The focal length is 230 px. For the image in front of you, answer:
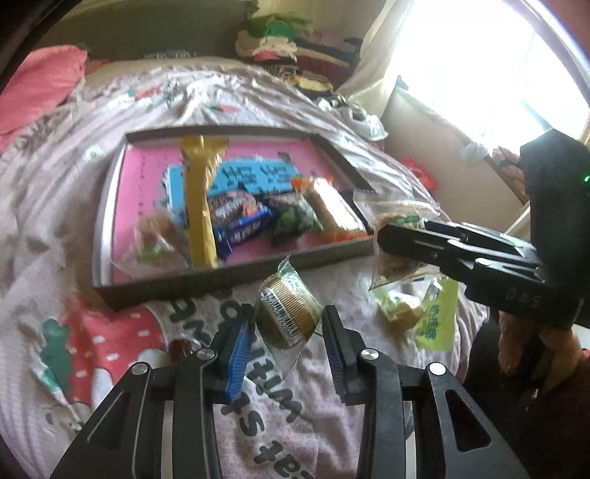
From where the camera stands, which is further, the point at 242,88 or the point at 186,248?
the point at 242,88

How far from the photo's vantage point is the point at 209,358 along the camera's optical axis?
0.07m

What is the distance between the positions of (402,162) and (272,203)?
158.8cm

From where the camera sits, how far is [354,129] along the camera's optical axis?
46.84 inches

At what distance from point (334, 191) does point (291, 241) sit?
0.309ft

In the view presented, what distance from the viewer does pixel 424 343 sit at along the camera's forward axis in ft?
0.59

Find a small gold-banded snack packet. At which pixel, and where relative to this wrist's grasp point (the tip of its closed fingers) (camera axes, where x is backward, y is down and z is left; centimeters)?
(291, 317), offset (2.5, -0.4, -0.1)

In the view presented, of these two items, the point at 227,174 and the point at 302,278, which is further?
the point at 227,174

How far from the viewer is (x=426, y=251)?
0.381ft

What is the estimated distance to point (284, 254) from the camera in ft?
0.55

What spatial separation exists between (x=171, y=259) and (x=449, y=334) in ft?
0.79

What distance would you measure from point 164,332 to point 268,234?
0.12 meters

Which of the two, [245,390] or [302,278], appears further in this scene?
[302,278]

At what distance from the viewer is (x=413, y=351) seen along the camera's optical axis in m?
0.18

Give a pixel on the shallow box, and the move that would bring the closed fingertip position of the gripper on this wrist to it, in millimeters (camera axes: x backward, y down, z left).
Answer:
(236, 276), offset (-30, -17, 39)

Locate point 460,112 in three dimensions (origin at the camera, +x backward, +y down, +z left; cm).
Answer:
(-108.0, -103.2, -125.4)

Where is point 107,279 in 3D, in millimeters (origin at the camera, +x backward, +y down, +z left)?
(-124, 19, 132)

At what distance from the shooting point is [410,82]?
1.28 metres

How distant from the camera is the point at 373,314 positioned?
0.20 meters
